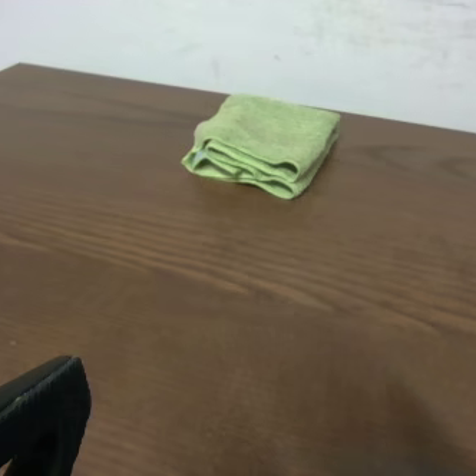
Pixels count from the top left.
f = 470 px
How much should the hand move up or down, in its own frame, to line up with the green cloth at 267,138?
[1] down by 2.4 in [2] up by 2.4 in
[1]
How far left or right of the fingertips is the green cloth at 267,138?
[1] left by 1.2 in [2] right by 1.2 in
[1]
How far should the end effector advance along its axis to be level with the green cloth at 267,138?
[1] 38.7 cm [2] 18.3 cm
[1]
